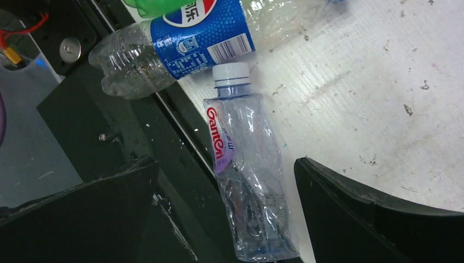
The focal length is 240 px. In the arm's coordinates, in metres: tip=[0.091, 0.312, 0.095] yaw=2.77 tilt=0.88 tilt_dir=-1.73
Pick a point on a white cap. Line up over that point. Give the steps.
White cap: at (231, 72)
Where the gripper would land: (243, 150)
Error right in the picture ≈ -0.008 m
Error up in the picture ≈ 0.067 m
Picture right, in the arm's axes = (cos(yaw), sin(yaw)) = (cos(2.77), sin(2.77)) = (-0.932, 0.363)
Picture up, in the arm's axes = (-sin(yaw), cos(yaw)) = (-0.363, -0.932)
Move = error right · picture right + error up · picture up = -0.008 · (-0.932, 0.363) + 0.067 · (-0.363, -0.932) = (-0.017, -0.065) m
New position = tip + move = (0.091, 0.312) + (-0.017, -0.065) = (0.074, 0.247) m
Distance to move = √((-0.017)² + (-0.065)²) = 0.067 m
Lined up before moving (within 0.02 m)? 0.067 ≥ 0.02, so no
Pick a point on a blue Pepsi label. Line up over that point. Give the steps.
Blue Pepsi label: at (202, 33)
Where the gripper would land: (243, 150)
Error right in the picture ≈ -0.027 m
Error up in the picture ≈ 0.094 m
Picture right, in the arm's axes = (cos(yaw), sin(yaw)) = (cos(2.77), sin(2.77)) = (-0.932, 0.363)
Picture up, in the arm's axes = (-sin(yaw), cos(yaw)) = (-0.363, -0.932)
Move = error right · picture right + error up · picture up = -0.027 · (-0.932, 0.363) + 0.094 · (-0.363, -0.932) = (-0.009, -0.097) m
New position = tip + move = (0.091, 0.312) + (-0.009, -0.097) = (0.082, 0.215) m
Distance to move = √((-0.009)² + (-0.097)²) = 0.097 m
Lined up before moving (within 0.02 m)? 0.097 ≥ 0.02, so no
